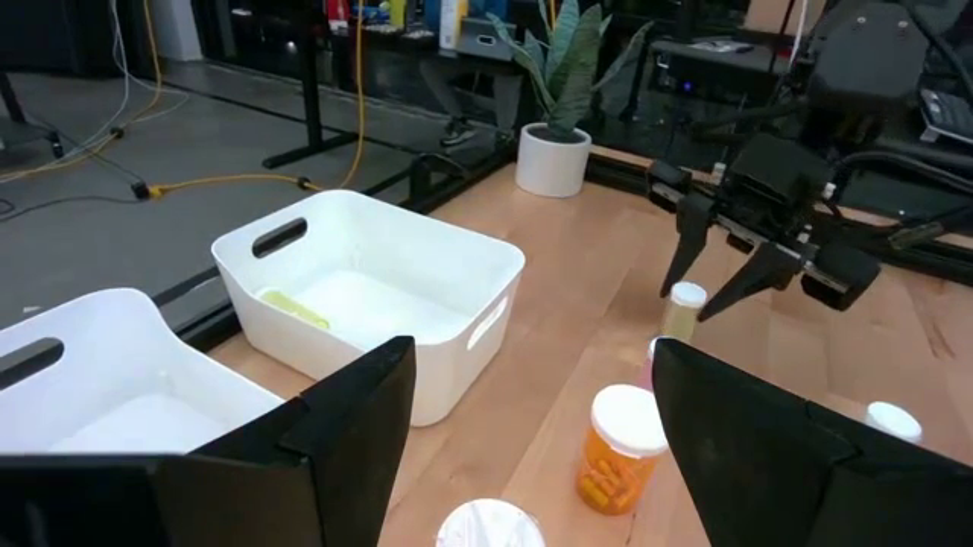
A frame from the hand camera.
Input: Assuming they are the same real size, which would fill more of this camera's frame, the yellowish bottle at 687,297 or the orange bottle at 627,445?
Output: the orange bottle
Input: Would `dist(the yellowish bottle at 687,297) > dist(the orange bottle at 627,445)` evaluate to true, with dist measured from the camera?
Output: yes
